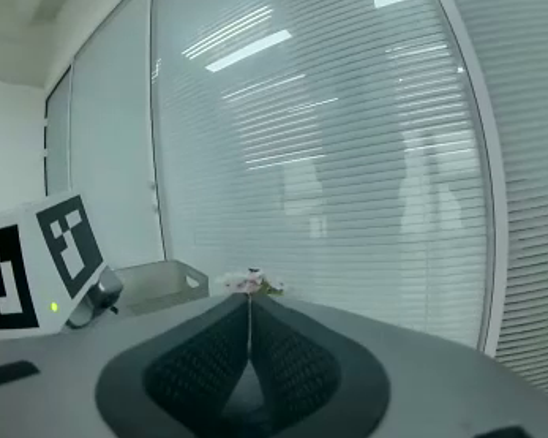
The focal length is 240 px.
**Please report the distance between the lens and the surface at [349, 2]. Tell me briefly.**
48.5cm or so.

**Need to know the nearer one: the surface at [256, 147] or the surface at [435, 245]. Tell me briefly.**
The surface at [435, 245], by the look of it.

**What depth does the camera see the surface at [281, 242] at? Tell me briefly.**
It's 72.3cm away.

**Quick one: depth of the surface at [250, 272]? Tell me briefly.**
Its depth is about 65.0cm.

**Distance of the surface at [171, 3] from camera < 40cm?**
no

